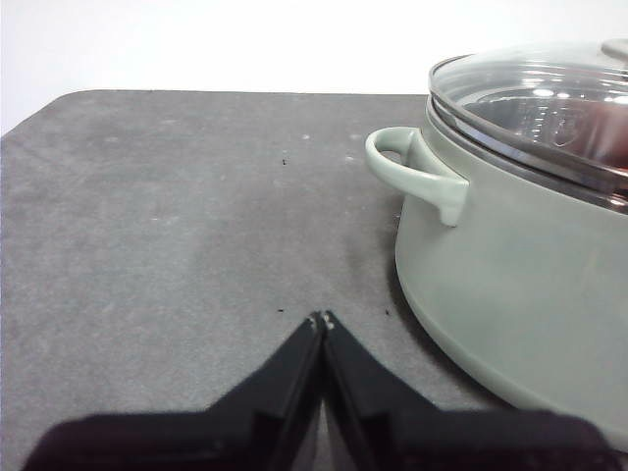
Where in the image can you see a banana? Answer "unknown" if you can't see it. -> unknown
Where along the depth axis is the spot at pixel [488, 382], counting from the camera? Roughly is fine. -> Roughly 23 cm
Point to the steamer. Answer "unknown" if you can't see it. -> [520, 274]
